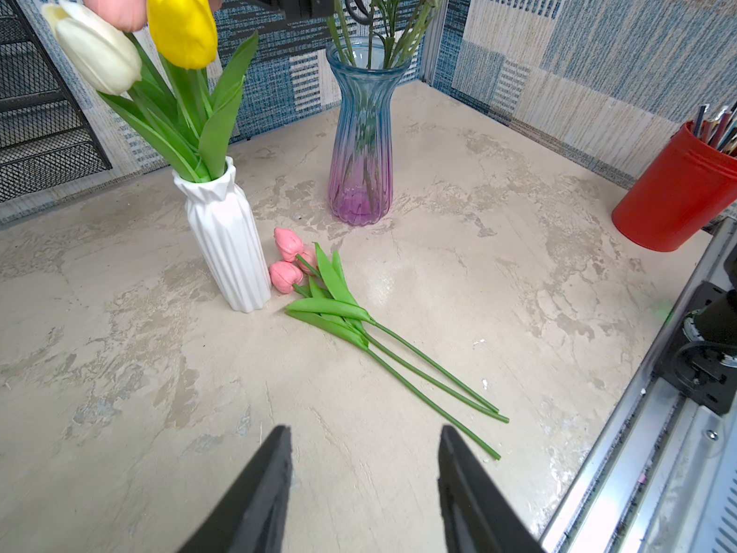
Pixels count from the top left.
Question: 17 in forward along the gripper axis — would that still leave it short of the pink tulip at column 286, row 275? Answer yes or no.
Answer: no

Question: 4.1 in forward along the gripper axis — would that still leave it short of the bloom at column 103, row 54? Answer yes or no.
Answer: yes

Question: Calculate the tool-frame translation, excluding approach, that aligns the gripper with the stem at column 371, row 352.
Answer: 0.2 in to the right / 6.5 in down

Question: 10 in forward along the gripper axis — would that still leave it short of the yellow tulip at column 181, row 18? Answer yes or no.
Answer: no

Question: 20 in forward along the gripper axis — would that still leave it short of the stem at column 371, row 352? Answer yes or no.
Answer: no

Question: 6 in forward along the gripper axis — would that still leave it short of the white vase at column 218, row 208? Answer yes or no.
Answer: yes

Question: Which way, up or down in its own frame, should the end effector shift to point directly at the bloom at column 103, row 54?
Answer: up

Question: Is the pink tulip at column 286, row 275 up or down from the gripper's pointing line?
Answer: down

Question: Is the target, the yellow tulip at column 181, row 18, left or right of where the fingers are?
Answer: left

